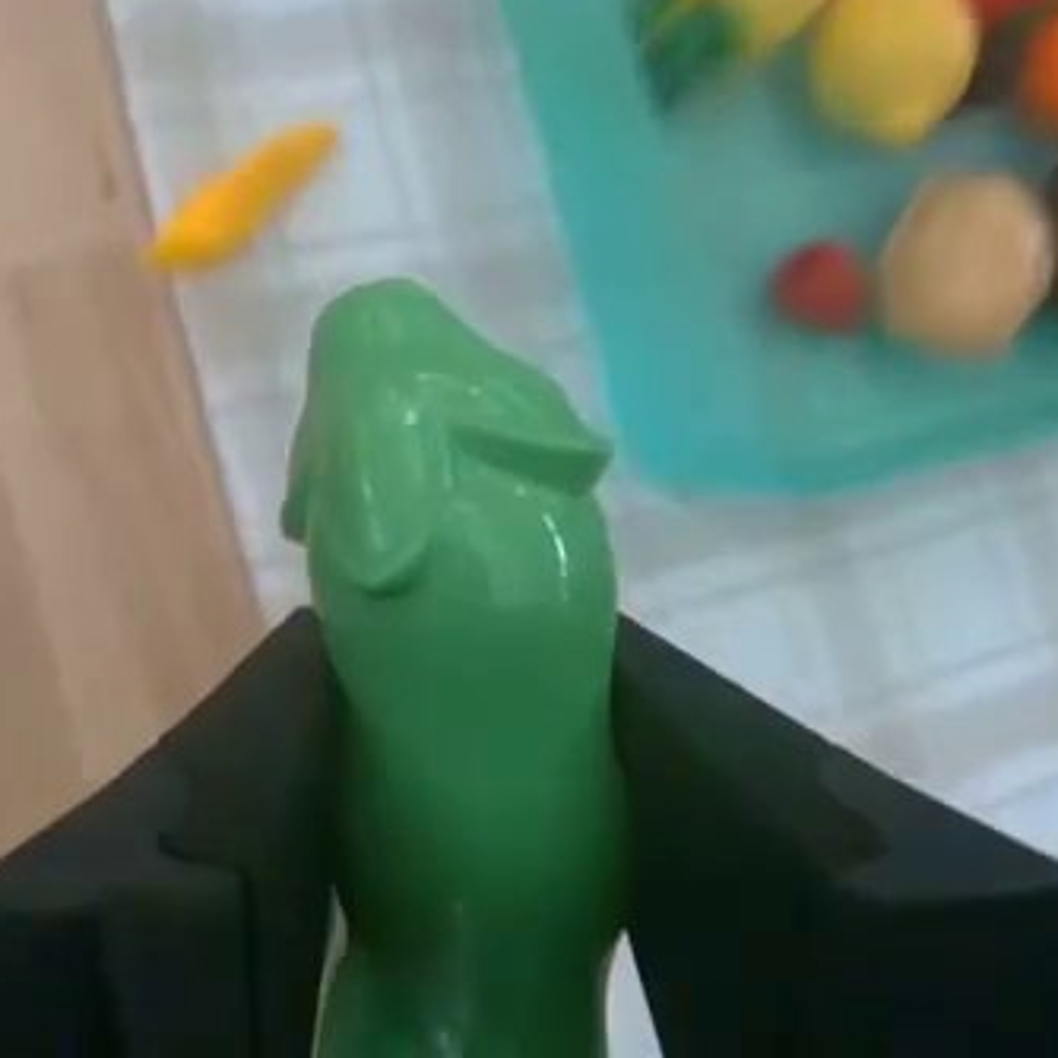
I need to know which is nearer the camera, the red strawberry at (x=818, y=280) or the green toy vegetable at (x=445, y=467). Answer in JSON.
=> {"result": "green toy vegetable"}
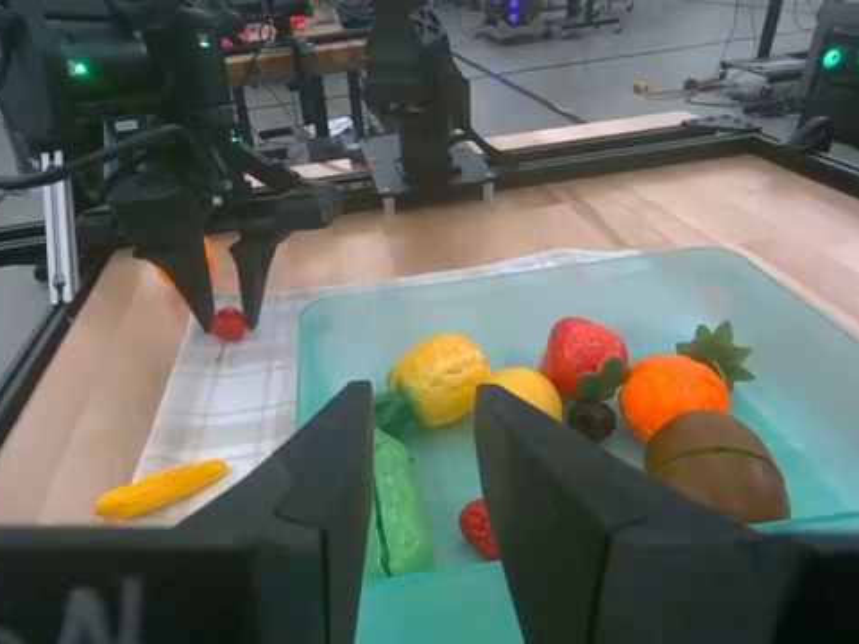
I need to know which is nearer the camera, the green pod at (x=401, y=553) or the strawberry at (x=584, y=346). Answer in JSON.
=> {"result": "green pod"}
